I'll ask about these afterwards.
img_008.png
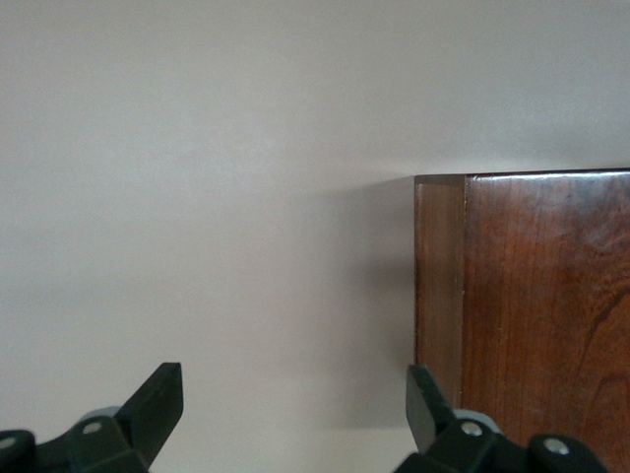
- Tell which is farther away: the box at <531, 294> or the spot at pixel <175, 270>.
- The spot at pixel <175, 270>
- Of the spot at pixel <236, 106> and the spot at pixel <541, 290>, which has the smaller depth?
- The spot at pixel <541, 290>
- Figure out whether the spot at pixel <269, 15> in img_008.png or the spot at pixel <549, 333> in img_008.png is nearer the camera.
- The spot at pixel <549, 333> in img_008.png
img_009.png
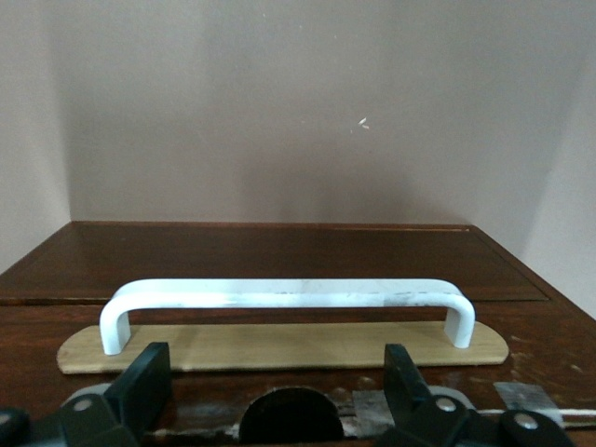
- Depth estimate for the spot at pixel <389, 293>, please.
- 15.9 cm
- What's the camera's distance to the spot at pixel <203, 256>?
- 25.1 cm
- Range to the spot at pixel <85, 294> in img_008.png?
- 59.8 cm
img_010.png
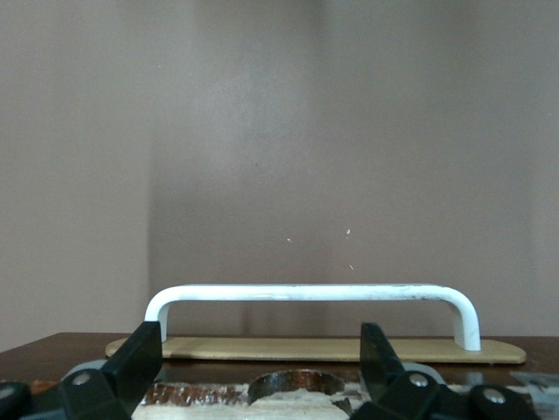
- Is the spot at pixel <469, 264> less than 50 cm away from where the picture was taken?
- Yes
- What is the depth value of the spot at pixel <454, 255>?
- 30.3 cm
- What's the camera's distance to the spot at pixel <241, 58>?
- 32.2 cm
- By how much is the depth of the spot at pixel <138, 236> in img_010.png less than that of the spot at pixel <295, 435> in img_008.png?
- 30.1 cm
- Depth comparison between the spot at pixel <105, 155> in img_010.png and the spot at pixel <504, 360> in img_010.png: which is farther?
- The spot at pixel <105, 155> in img_010.png
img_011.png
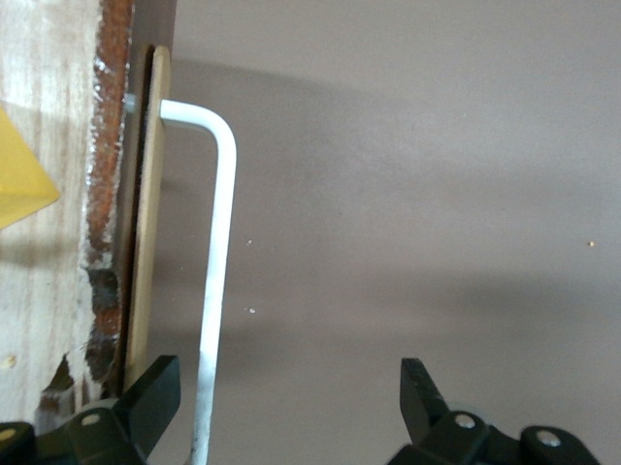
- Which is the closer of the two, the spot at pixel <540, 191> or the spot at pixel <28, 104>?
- The spot at pixel <28, 104>
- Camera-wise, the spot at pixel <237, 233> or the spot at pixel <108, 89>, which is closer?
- The spot at pixel <108, 89>
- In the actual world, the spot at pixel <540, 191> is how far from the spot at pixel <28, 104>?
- 36.9 cm
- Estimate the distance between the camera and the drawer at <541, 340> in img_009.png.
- 18.3 cm
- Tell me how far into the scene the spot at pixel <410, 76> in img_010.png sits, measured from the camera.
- 30.9 cm
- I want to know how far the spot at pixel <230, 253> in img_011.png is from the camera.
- 29.5 cm
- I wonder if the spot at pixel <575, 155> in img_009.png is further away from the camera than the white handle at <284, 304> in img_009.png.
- Yes
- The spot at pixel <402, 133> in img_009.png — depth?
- 28.4 cm
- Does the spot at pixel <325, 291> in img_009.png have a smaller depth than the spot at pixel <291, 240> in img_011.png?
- Yes
